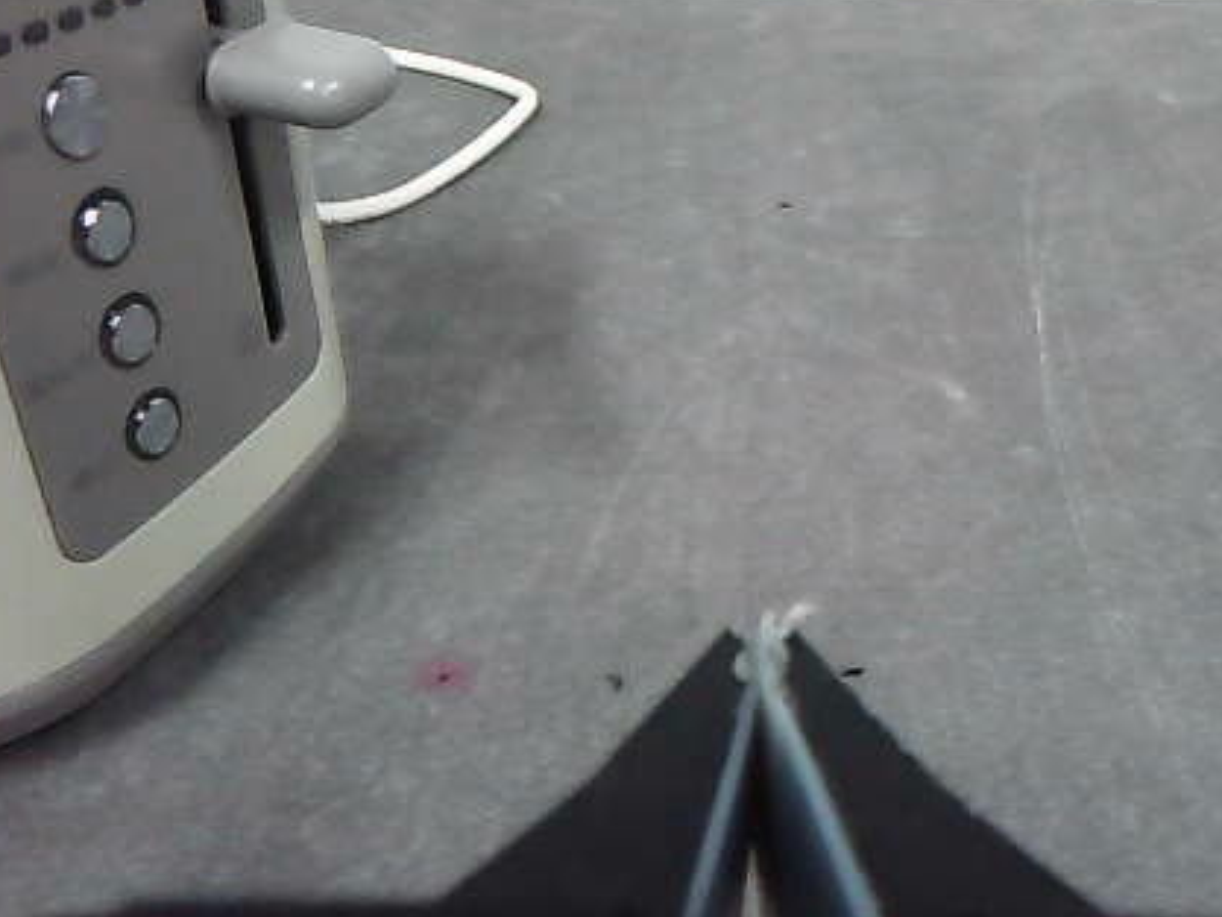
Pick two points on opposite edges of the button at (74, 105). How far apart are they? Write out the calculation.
True span ≈ 1.4 cm
Edges: (74, 74), (74, 159)
Span in the image = 159 - 74 = 85 px
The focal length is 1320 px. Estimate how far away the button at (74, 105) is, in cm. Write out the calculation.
Depth = focal length · true span / span in the image = 1320 · 1.4 / 85 = 21.7 cm
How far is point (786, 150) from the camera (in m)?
0.541
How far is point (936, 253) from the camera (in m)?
0.469
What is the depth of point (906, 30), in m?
0.681
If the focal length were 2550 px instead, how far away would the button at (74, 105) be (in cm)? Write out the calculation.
Depth = focal length · true span / span in the image = 2550 · 1.4 / 85 = 42.0 cm
